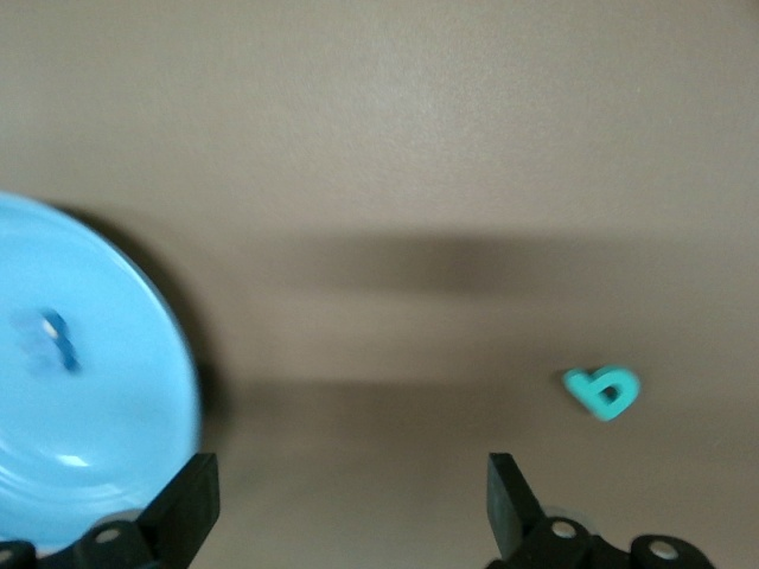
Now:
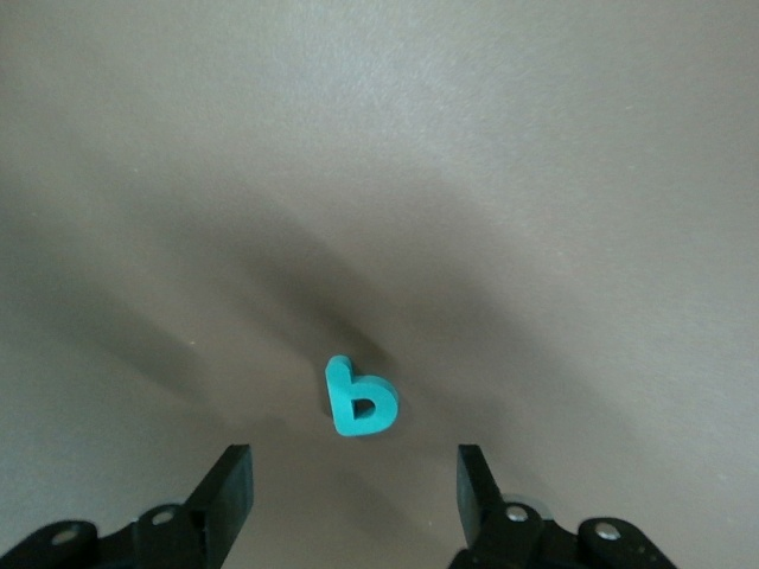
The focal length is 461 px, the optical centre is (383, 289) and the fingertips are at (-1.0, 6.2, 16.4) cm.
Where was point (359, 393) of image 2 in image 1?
[602, 385]
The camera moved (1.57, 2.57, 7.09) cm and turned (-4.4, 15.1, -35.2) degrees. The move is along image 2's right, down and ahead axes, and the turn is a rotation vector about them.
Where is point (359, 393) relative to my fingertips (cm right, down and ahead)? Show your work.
Same point in image 1: (602, 385)
Lens distortion: small
Without the rotation = (602, 385) rotated by (4.4, -15.1, 35.2) degrees = (396, 410)
Parallax in x = 396 - 359 = 37 px
Pixels from centre = 396 - 383 = 13 px
Depth = (focal length · move right - pixels from centre · move ahead) / parallax = (461 · 1.57 - 13 · 7.09) / 37 = (723.77 - 92.17) / 37 = 631.6 / 37 = 17.1 cm
Right of the camera = (x - centre x) · depth / focal length = (359 - 383) · 17.1 / 461 = -0.9 cm
Down from the camera = (y - centre y) · depth / focal length = (393 - 289) · 17.1 / 461 = 3.9 cm
From the fingertips = (right, down, depth) - fingertips = (-0.9, 3.9, 17.1) - (-1.0, 6.2, 16.4) = (0.1, -2.3, 0.7) cm
If I closed now, would that point be between the fingertips? no
